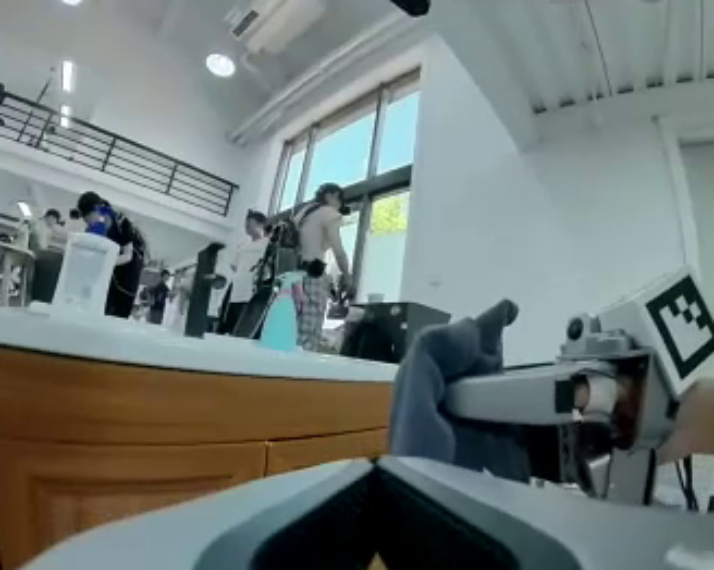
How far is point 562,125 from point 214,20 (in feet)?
18.30

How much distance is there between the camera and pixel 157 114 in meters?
5.33

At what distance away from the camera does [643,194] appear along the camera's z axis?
1.89 meters

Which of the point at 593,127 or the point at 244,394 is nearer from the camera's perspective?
the point at 244,394

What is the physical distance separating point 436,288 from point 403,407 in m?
2.88

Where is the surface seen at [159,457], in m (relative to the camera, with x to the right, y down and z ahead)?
(-0.189, 0.164, 0.263)

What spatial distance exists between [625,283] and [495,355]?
2.44m

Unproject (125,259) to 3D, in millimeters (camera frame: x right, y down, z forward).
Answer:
(-1876, -219, 2351)

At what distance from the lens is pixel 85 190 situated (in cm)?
457.4

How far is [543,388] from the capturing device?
17.1cm

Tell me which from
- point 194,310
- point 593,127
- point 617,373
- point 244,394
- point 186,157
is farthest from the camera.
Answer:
point 186,157

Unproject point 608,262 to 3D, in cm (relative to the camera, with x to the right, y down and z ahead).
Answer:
(178.5, -18.0, 200.0)

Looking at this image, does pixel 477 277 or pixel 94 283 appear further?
pixel 477 277

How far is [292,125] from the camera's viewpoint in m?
5.73

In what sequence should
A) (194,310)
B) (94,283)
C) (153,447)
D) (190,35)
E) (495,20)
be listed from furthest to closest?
(190,35)
(495,20)
(194,310)
(94,283)
(153,447)

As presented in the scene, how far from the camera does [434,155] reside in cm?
332.5

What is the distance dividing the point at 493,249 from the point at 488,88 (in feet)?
4.18

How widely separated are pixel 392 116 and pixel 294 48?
2.32m

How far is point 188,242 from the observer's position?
21.358ft

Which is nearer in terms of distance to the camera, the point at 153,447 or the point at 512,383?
the point at 512,383

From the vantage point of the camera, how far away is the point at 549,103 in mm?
2321

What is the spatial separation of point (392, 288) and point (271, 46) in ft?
15.13

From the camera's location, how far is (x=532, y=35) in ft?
5.79
